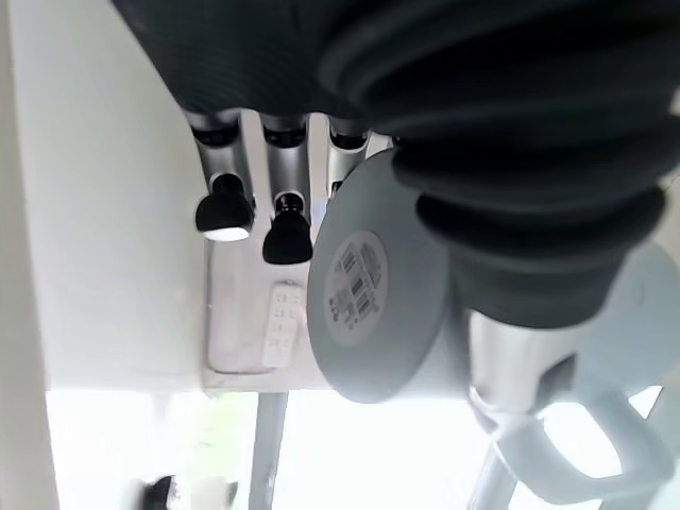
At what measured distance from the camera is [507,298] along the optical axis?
0.069 meters

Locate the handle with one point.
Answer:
(578, 474)

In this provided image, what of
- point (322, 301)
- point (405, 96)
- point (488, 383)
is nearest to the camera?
point (405, 96)

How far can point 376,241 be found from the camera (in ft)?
0.317

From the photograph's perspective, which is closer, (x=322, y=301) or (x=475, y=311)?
(x=475, y=311)

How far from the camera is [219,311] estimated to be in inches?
26.23

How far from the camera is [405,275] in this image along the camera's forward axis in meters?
0.091

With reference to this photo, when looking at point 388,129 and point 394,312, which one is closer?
point 388,129

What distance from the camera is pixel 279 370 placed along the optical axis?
793mm

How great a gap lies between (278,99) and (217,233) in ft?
0.180

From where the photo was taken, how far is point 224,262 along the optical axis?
63.6 centimetres

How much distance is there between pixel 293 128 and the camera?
4.51 inches

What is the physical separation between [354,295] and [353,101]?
0.056 m

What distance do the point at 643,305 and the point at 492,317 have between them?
5.2cm

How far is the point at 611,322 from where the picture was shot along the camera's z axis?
90mm

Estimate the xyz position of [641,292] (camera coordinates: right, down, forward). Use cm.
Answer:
(8.0, 0.5, 9.1)

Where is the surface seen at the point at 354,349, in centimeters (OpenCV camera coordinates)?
(0.2, 2.3, 10.2)

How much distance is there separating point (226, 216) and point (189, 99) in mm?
40
